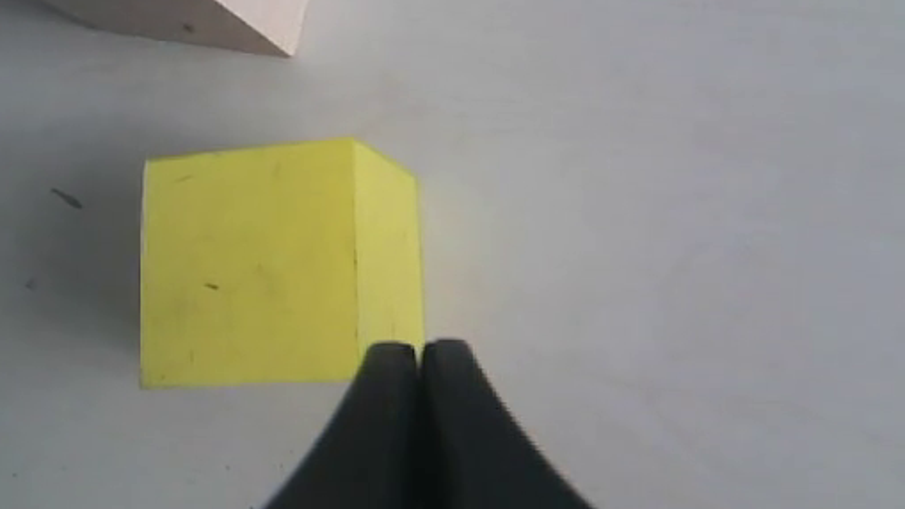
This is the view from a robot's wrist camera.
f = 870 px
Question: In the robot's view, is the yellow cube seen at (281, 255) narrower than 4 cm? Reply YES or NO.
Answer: NO.

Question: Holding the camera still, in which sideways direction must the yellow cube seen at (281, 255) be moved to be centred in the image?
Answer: right

